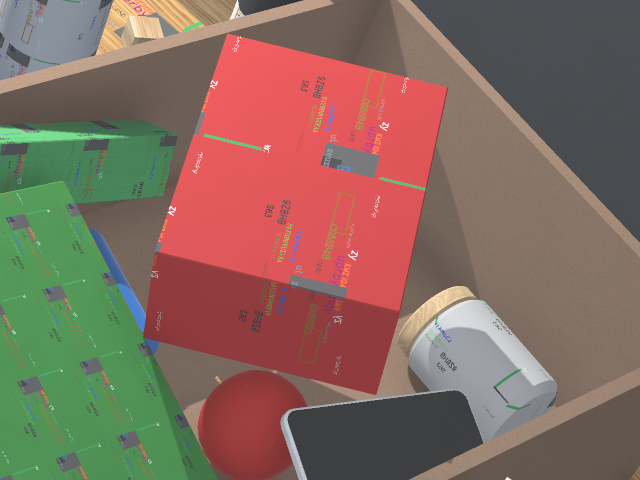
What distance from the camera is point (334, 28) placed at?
1.55 metres

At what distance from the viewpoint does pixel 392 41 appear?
1569mm

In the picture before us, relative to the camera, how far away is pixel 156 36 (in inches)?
65.08

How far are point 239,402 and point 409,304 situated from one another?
263mm

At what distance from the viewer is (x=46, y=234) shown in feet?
4.25

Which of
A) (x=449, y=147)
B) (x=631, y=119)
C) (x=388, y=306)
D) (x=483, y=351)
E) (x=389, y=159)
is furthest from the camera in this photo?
(x=631, y=119)

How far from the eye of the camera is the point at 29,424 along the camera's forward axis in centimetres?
121.0

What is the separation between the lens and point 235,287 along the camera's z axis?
49.29 inches

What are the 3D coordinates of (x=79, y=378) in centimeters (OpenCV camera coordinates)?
(-15.2, 8.8, 125.4)

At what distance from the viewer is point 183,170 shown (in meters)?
1.29

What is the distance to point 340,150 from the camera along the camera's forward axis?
1323 mm

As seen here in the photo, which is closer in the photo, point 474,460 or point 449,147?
point 474,460

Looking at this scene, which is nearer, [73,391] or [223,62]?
[73,391]

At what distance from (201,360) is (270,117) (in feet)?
0.71

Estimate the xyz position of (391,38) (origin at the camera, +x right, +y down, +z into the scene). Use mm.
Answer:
(57, -160, 1569)

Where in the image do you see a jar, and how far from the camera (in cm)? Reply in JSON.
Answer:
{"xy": [476, 361], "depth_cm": 145.2}

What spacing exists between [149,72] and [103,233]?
0.15 metres

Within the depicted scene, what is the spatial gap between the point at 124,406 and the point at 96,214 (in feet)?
0.95
